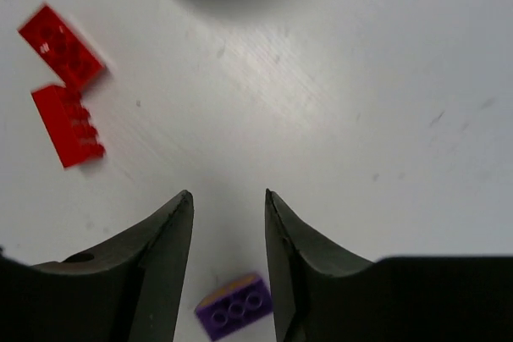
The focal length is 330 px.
If a pointer landed on the red lego seen at (x=74, y=136) when it was meant for the purple brick seen at (x=243, y=301), which direction would correct it, left or right? Answer: right
If I put my fingers on the left side of the purple brick seen at (x=243, y=301), from the camera's view, are they between the purple brick seen at (x=243, y=301) and the red lego seen at (x=74, y=136)? Answer: yes
If this photo were flipped upside down, would the red lego seen at (x=74, y=136) appear below the purple brick seen at (x=243, y=301)? Answer: yes
